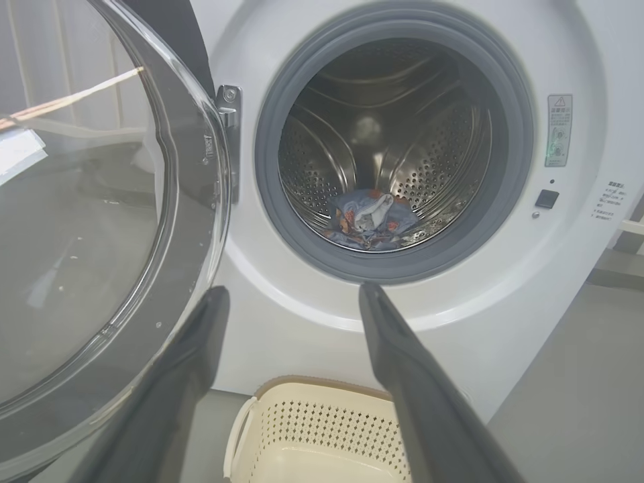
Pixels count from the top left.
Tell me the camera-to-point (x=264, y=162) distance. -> 40.5 cm
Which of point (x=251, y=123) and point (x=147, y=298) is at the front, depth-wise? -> point (x=147, y=298)
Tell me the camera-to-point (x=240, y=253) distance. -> 46.7 cm
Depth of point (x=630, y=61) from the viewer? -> 32.3 cm
